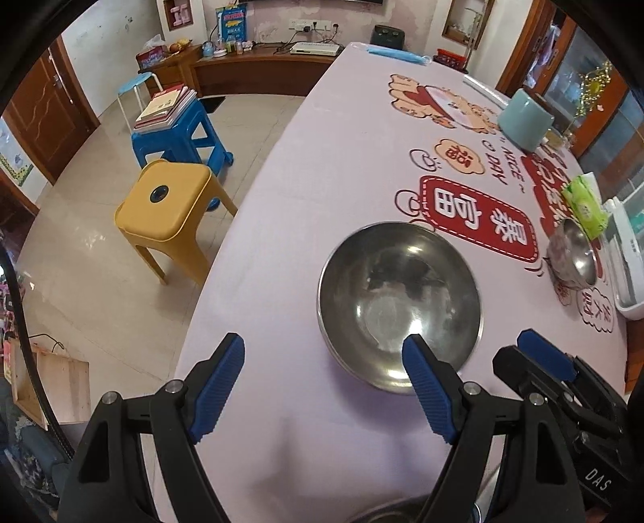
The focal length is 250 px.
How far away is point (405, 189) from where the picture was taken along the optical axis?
0.908 feet

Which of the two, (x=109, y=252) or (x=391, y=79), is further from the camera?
(x=109, y=252)

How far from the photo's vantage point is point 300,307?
8.56 inches

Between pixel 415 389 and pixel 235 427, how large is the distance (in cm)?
16.1

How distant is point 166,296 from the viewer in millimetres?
973

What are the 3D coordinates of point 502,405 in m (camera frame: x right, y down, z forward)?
(0.064, 0.047, 0.060)

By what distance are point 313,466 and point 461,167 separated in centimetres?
41.5

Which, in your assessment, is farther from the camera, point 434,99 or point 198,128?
point 198,128

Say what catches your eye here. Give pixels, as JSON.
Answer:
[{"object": "pink-sided steel bowl", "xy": [571, 256]}, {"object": "green tissue pack", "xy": [585, 205]}]

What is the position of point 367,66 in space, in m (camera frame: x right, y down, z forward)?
(0.113, -0.496, 0.433)

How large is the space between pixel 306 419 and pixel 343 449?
43 mm

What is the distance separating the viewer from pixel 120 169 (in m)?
1.28

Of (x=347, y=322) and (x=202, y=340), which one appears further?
(x=202, y=340)

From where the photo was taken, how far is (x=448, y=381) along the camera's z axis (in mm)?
77

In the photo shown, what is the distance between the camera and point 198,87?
4.898 ft

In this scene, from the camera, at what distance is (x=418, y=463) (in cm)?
16.5

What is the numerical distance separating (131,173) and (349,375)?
74.82 inches

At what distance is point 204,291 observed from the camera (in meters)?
0.22
